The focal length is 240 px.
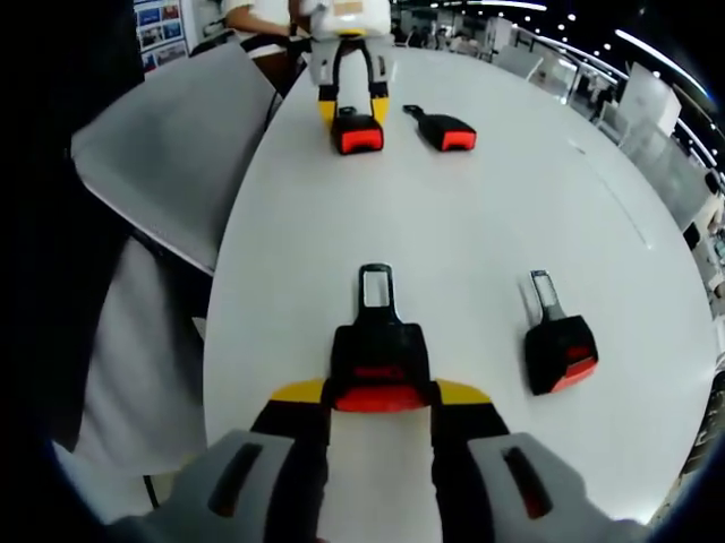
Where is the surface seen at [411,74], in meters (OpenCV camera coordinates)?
(0.117, -0.565, 0.480)

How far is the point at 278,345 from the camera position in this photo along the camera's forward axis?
0.141m

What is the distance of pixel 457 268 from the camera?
0.165 meters

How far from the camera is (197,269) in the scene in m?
0.179

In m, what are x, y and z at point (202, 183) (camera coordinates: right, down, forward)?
(-0.177, -0.099, 0.194)

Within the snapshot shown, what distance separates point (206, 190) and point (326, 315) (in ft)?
0.633

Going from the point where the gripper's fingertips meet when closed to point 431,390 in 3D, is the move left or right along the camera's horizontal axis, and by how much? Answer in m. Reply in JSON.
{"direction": "right", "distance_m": 0.025}

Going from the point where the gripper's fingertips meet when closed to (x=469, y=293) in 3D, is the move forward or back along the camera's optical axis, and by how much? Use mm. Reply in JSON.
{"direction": "forward", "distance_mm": 30}

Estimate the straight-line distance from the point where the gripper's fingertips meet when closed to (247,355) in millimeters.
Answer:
85

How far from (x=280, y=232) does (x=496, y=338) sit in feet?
0.595

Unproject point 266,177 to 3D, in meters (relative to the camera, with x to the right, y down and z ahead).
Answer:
(-0.112, -0.109, 0.228)

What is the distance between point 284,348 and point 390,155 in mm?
217

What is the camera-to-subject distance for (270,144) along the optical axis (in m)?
0.269

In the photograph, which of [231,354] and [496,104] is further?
[496,104]

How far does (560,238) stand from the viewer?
0.590 ft

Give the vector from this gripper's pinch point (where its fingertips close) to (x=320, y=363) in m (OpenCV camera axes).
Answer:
(-0.034, -0.010, 0.010)

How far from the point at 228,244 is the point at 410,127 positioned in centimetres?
26.8

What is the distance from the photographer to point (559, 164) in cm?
25.6

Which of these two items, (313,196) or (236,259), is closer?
(236,259)

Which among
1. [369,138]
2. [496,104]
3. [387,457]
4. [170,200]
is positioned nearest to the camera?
[387,457]

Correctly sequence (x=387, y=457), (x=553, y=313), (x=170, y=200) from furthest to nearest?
(x=170, y=200) → (x=553, y=313) → (x=387, y=457)

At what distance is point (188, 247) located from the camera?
6.55 inches

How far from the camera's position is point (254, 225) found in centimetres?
19.2

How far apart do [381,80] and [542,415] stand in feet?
1.143

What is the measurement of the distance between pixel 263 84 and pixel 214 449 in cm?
57.3

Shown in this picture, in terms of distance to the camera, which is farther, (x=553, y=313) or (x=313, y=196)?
(x=313, y=196)

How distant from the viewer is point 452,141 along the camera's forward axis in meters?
0.227
